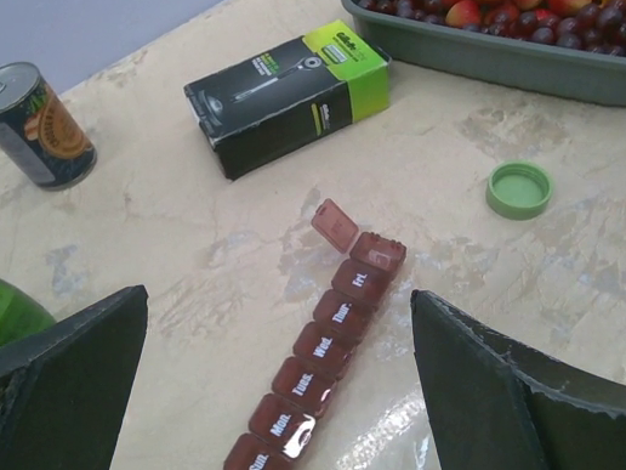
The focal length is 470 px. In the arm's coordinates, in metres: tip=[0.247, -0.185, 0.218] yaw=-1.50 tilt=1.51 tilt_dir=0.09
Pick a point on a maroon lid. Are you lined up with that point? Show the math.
Maroon lid: at (254, 463)
Spot straight below the gripper: (349, 448)
Gap right in the picture ~ -0.057 m
Gap up in the picture ~ -0.011 m
Picture right, in the arm's axes = (cos(yaw), sin(yaw)) = (cos(-1.50), sin(-1.50)) = (0.071, -0.997)
Picture up, in the arm's axes = (-sin(yaw), cos(yaw)) = (0.997, 0.071)
Move = gap right * picture right + gap up * picture up = -0.057 * (0.071, -0.997) + (-0.011) * (0.997, 0.071) = (-0.015, 0.056) m
Target = tip + move = (0.247, -0.185) + (-0.015, 0.056) = (0.232, -0.129) m
Length of the move = sqrt((-0.015)**2 + 0.056**2) = 0.058 m
Lined up (within 0.02 m)? 0.058 >= 0.02, so no
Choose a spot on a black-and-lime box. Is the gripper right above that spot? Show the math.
Black-and-lime box: at (265, 107)
Spot straight below the gripper: (349, 448)
Gap right in the picture ~ -0.054 m
Gap up in the picture ~ 0.281 m
Picture right, in the arm's axes = (cos(yaw), sin(yaw)) = (cos(-1.50), sin(-1.50)) = (0.071, -0.997)
Picture up, in the arm's axes = (-sin(yaw), cos(yaw)) = (0.997, 0.071)
Move = gap right * picture right + gap up * picture up = -0.054 * (0.071, -0.997) + 0.281 * (0.997, 0.071) = (0.276, 0.074) m
Target = tip + move = (0.247, -0.185) + (0.276, 0.074) = (0.523, -0.111) m
Length of the move = sqrt(0.276**2 + 0.074**2) = 0.286 m
Lined up (within 0.02 m)? 0.286 >= 0.02, so no
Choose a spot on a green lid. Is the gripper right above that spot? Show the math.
Green lid: at (518, 183)
Spot straight below the gripper: (349, 448)
Gap right in the picture ~ 0.157 m
Gap up in the picture ~ 0.198 m
Picture right, in the arm's axes = (cos(yaw), sin(yaw)) = (cos(-1.50), sin(-1.50)) = (0.071, -0.997)
Picture up, in the arm's axes = (-sin(yaw), cos(yaw)) = (0.997, 0.071)
Move = gap right * picture right + gap up * picture up = 0.157 * (0.071, -0.997) + 0.198 * (0.997, 0.071) = (0.209, -0.142) m
Target = tip + move = (0.247, -0.185) + (0.209, -0.142) = (0.456, -0.327) m
Length of the move = sqrt(0.209**2 + (-0.142)**2) = 0.253 m
Lined up (within 0.02 m)? 0.253 >= 0.02, so no
